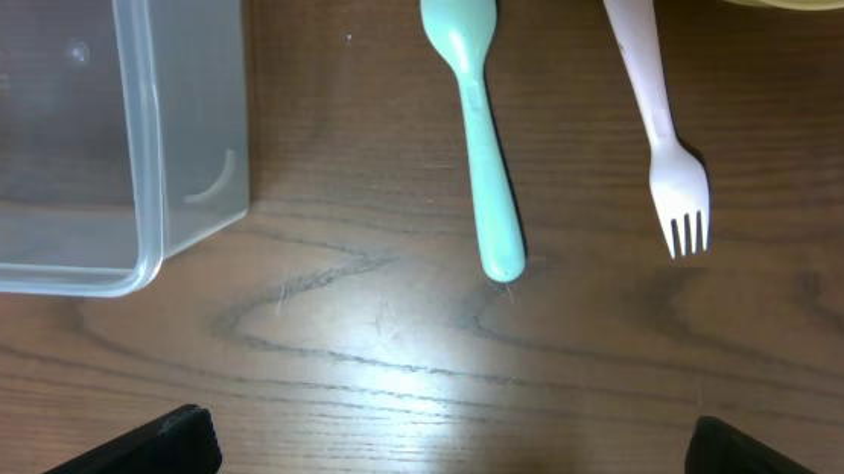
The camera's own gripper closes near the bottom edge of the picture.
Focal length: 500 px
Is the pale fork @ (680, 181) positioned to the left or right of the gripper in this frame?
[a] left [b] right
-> b
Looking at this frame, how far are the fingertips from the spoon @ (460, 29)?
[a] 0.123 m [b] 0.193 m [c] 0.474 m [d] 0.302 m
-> b
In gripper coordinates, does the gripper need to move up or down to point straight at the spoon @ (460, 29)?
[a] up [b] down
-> a
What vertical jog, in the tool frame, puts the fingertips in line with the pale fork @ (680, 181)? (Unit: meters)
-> 0.014 m up.
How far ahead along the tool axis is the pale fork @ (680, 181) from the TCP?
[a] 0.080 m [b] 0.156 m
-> b
